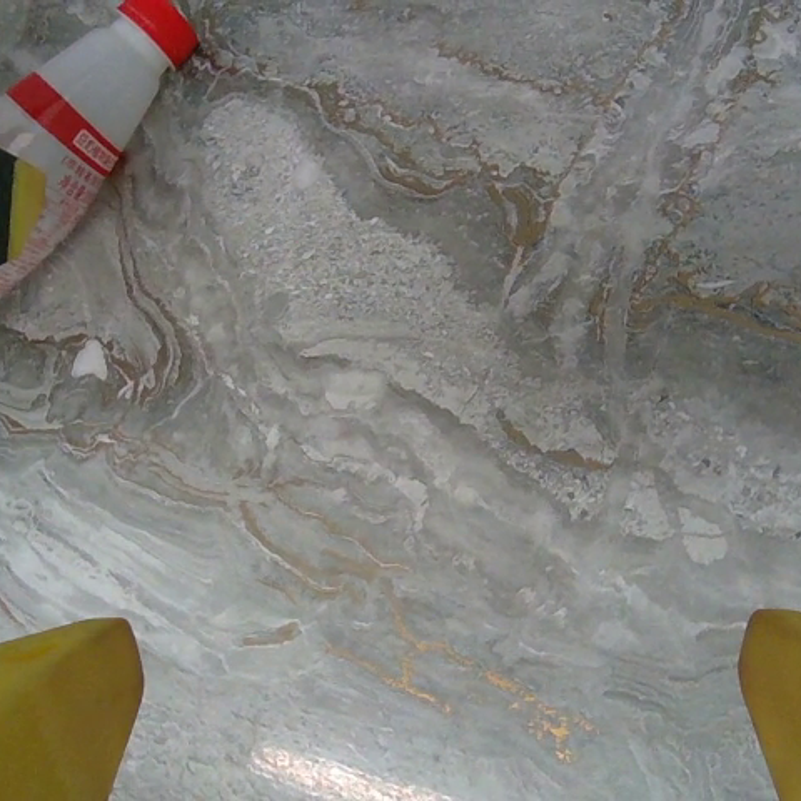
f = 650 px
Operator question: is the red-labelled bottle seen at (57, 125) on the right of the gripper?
no
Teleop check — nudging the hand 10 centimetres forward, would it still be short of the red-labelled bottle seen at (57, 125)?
yes
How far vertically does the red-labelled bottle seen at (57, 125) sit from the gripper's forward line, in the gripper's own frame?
6.1 centimetres up
